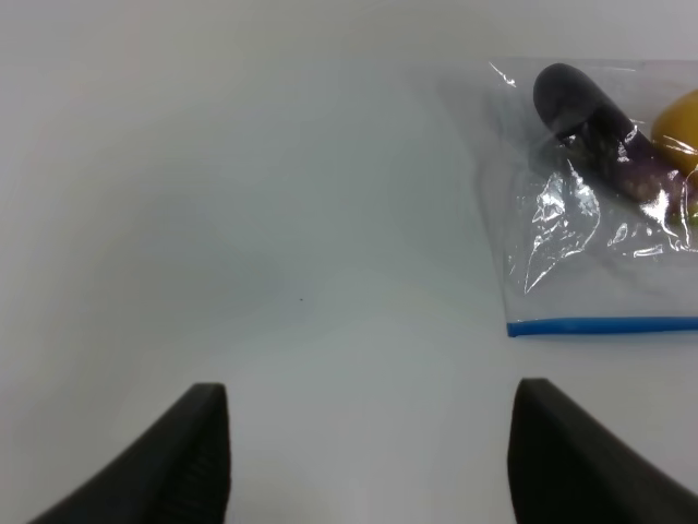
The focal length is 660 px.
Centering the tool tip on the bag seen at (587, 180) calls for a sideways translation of sixteen centimetres to the right.
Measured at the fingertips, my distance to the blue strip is thirty-one centimetres.
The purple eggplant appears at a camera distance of forty-four centimetres.
